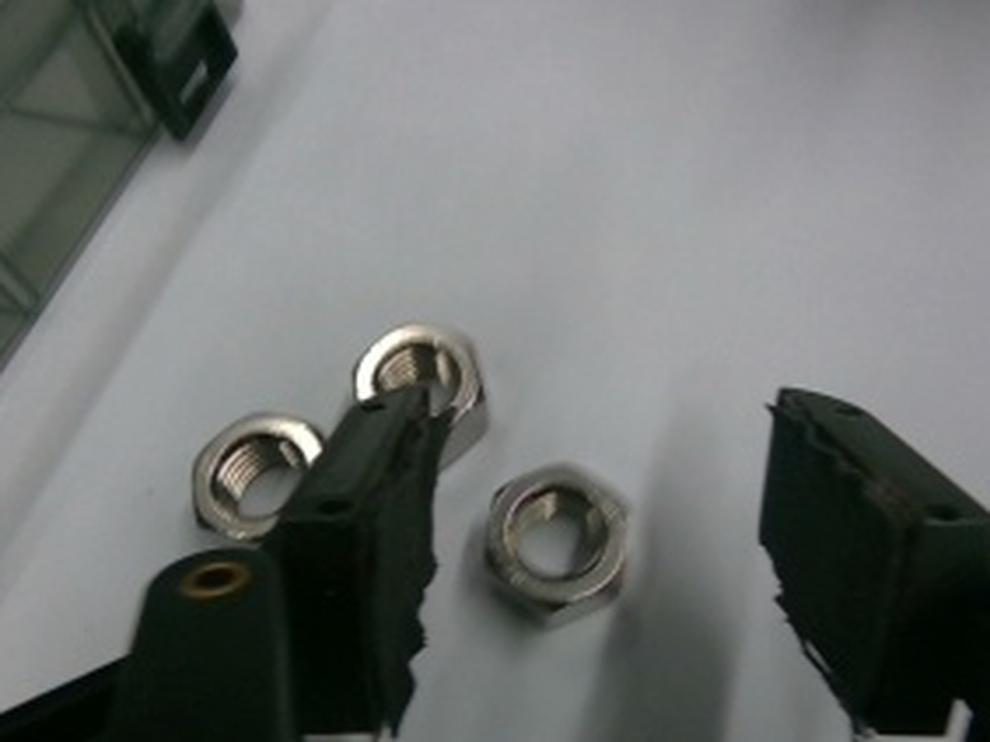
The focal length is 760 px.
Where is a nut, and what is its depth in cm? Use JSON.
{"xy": [554, 495], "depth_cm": 11.7}
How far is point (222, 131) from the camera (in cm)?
16.7
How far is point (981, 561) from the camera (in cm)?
6.9
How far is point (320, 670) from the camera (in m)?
0.072
